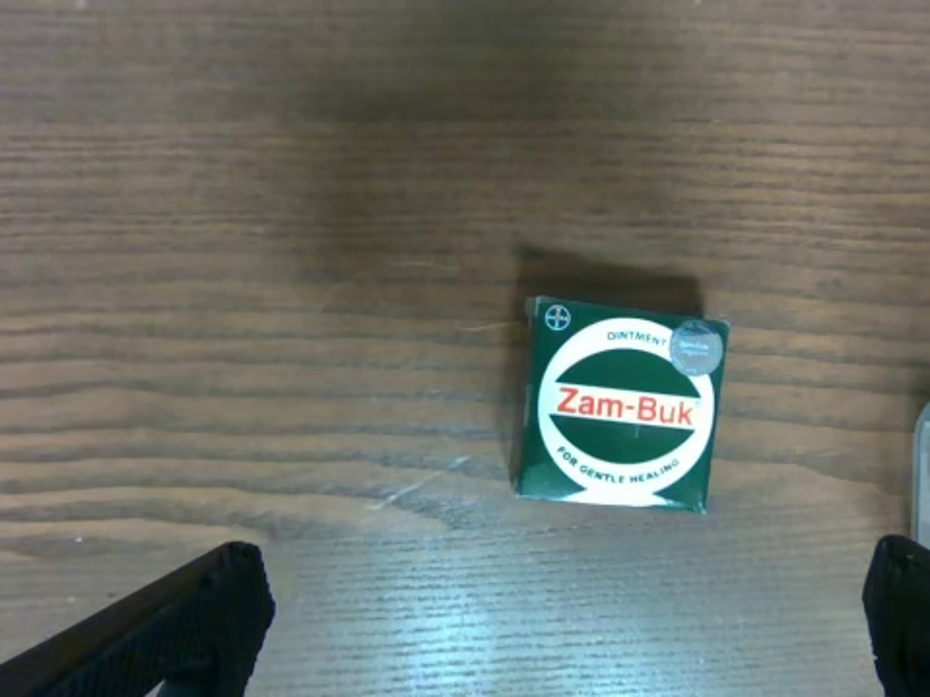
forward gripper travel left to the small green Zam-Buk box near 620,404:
97 millimetres
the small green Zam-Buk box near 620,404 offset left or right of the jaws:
Right 21 millimetres
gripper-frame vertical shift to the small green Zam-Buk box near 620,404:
Down 29 millimetres
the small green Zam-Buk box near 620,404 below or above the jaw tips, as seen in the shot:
Above
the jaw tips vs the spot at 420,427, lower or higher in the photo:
Lower
